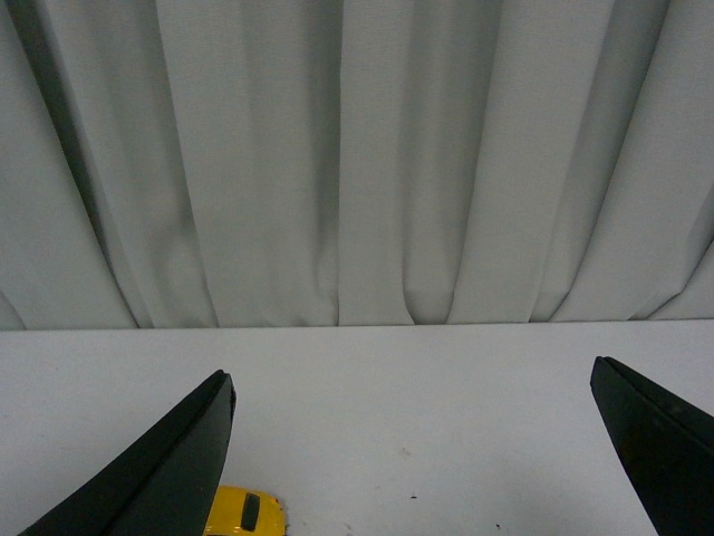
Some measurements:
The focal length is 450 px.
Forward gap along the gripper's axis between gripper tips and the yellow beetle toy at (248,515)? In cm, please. I'd say 10.4 centimetres.
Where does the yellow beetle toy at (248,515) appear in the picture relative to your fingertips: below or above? The yellow beetle toy at (248,515) appears below the fingertips in the picture.
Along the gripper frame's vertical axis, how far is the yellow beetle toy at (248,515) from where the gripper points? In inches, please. Move the gripper 9.0 inches down.
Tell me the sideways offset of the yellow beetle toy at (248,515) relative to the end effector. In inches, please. 3.3 inches to the left.
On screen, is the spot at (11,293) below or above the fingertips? The spot at (11,293) appears above the fingertips in the image.
